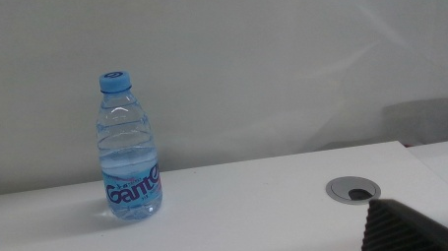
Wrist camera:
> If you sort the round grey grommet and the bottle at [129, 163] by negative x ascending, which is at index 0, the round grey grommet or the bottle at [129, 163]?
the round grey grommet
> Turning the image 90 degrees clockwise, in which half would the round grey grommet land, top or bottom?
bottom
